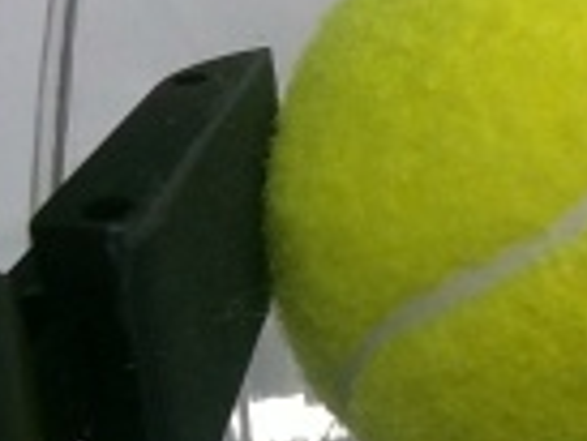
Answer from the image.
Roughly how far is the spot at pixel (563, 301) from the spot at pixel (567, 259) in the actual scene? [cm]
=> 0.4
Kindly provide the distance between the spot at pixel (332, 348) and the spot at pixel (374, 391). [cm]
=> 0.7
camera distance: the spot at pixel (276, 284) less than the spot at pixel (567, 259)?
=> no
